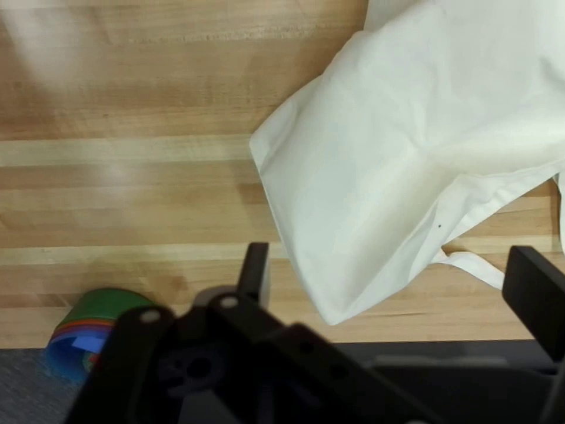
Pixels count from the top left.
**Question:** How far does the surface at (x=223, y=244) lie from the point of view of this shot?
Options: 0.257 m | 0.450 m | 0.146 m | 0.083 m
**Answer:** 0.450 m

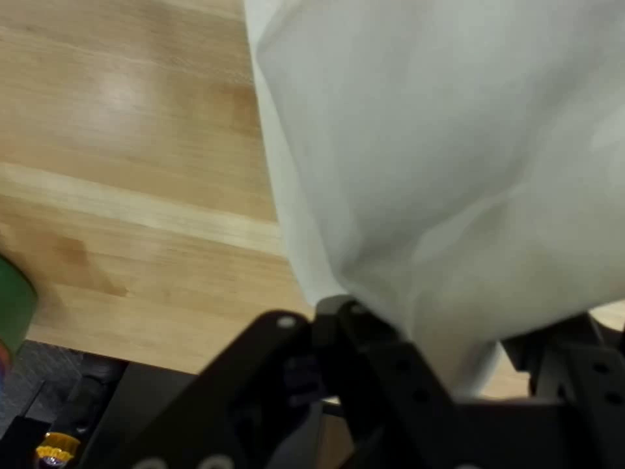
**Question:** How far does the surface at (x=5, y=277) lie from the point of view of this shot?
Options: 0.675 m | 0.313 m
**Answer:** 0.313 m

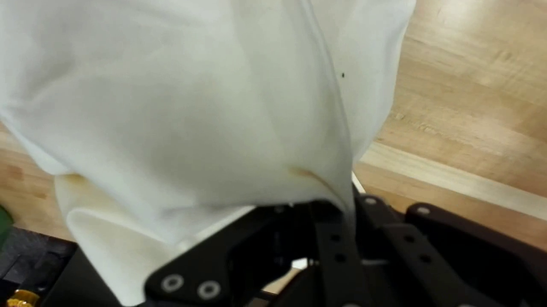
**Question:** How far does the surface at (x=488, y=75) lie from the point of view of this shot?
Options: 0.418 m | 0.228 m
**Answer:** 0.228 m

